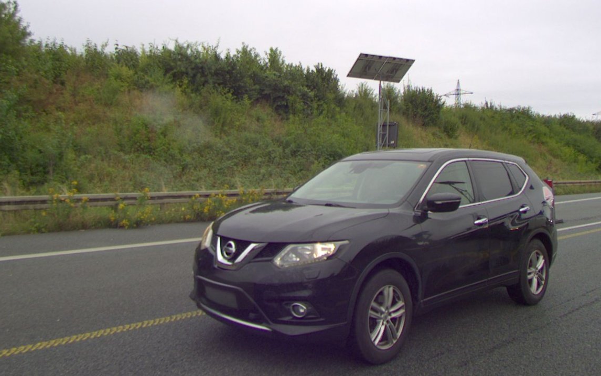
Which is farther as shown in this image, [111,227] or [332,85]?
[332,85]

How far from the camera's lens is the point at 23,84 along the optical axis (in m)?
15.7

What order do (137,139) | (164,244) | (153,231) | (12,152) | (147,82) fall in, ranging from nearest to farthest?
(164,244) → (153,231) → (12,152) → (137,139) → (147,82)

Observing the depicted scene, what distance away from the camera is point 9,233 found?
10.7 m

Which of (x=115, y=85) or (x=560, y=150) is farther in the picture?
(x=560, y=150)

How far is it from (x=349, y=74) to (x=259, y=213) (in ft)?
64.5

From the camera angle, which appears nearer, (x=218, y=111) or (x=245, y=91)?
(x=218, y=111)

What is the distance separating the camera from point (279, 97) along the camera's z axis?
92.7 ft

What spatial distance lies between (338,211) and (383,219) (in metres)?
0.45

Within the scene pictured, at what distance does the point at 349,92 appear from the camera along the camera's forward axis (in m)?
36.5

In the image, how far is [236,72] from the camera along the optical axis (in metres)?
26.2

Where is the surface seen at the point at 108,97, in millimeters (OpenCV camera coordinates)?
(-7995, -3640, 21081)

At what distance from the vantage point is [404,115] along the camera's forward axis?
39295 mm

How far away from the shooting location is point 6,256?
26.5ft

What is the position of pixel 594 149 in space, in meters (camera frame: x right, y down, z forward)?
(27.85, -3.54, 51.43)

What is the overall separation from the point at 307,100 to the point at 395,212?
26510 mm

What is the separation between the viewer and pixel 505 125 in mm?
49894

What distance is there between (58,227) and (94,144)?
6.85 m

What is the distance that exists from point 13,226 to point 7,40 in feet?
34.7

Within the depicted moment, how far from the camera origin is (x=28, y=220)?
1120 cm

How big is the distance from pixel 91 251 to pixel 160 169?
360 inches

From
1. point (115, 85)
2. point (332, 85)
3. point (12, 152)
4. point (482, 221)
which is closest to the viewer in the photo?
point (482, 221)

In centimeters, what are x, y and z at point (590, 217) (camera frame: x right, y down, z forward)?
(839, 82, 1574)
